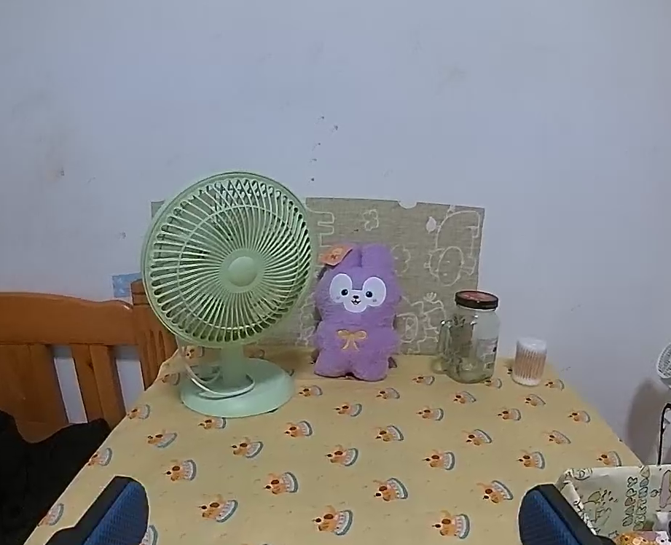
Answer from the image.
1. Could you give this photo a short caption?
Green fan and purple plush toy on a table
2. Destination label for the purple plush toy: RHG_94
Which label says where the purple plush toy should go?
RHG_94
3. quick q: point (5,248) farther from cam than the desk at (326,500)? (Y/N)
Y.
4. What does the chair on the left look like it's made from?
The chair appears to be made of wood.
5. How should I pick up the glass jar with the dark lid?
Gently, gripping the glass body firmly
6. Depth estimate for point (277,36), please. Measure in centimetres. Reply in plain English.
The camera sees point (277,36) at a depth of 71.8 cm.
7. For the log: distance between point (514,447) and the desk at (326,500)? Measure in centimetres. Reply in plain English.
The actual distance between point (514,447) and the desk at (326,500) is close to 26.3 cm.
